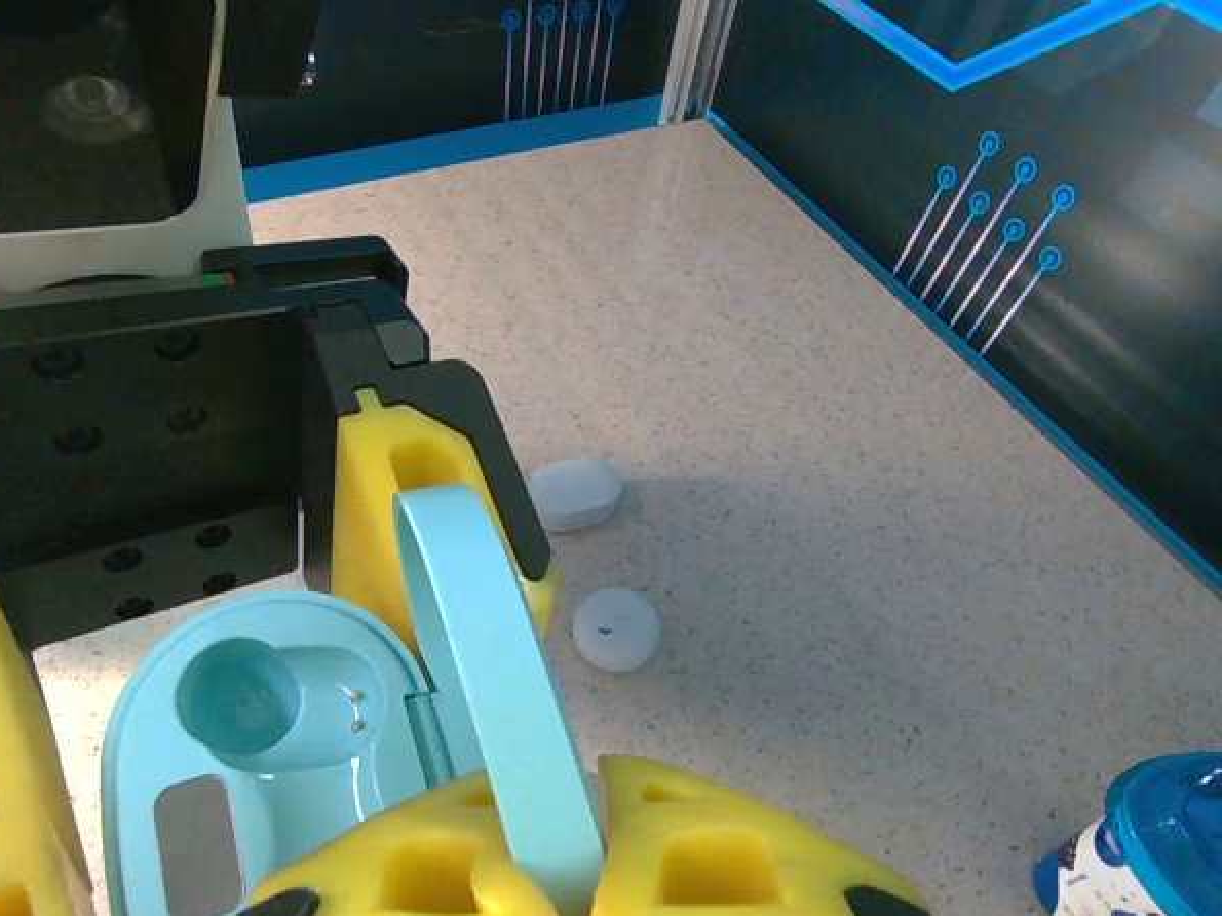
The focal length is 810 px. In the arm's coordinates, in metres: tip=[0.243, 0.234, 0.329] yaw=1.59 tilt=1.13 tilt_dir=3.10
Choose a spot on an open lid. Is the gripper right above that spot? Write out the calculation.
Open lid: pixel (493, 658)
Going straight down, the gripper lands at: (579, 799)
Offset right in the image: about -0.011 m
Offset up in the image: about 0.003 m
Image right, in the arm's axes = (cos(yaw), sin(yaw)) = (cos(1.59), sin(1.59)) = (-0.019, 1.000)
Image up, in the arm's axes = (-sin(yaw), cos(yaw)) = (-1.000, -0.019)
Move = offset right * image right + offset up * image up = -0.011 * (-0.019, 1.000) + 0.003 * (-1.000, -0.019) = (-0.003, -0.011) m
Goal = tip + move = (0.243, 0.234) + (-0.003, -0.011) = (0.240, 0.223) m
Length of the move = sqrt((-0.003)^2 + (-0.011)^2) = 0.011 m
Lined up (within 0.02 m)? 0.011 < 0.02, so yes
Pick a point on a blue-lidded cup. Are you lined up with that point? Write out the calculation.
Blue-lidded cup: pixel (1140, 863)
Going straight down, the gripper lands at: (579, 799)
Offset right in the image: about 0.258 m
Offset up in the image: about 0.054 m, after correcting for the viewing angle (in raw pixels, the point is below the landing spot)
Image right, in the arm's axes = (cos(yaw), sin(yaw)) = (cos(1.59), sin(1.59)) = (-0.019, 1.000)
Image up, in the arm's axes = (-sin(yaw), cos(yaw)) = (-1.000, -0.019)
Move = offset right * image right + offset up * image up = 0.258 * (-0.019, 1.000) + 0.054 * (-1.000, -0.019) = (-0.059, 0.257) m
Goal = tip + move = (0.243, 0.234) + (-0.059, 0.257) = (0.184, 0.491) m
Length of the move = sqrt((-0.059)^2 + 0.257^2) = 0.264 m
Lined up (within 0.02 m)? 0.264 >= 0.02, so no
